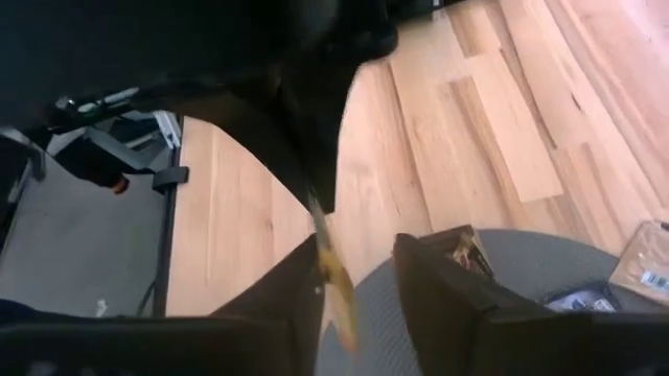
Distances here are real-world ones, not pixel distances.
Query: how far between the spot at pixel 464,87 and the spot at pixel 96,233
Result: About 1763 mm, straight-line.
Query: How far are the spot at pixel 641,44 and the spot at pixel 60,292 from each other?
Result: Just about 2036 mm.
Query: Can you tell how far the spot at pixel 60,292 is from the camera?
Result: Roughly 1511 mm.
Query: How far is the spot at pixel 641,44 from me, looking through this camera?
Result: Approximately 374 mm.
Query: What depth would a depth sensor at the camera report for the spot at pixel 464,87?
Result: Roughly 418 mm.
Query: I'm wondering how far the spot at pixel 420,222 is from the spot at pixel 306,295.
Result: Estimated: 317 mm.
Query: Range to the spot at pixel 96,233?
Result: About 1588 mm.
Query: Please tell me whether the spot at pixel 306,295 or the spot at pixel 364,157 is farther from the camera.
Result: The spot at pixel 364,157 is further away.
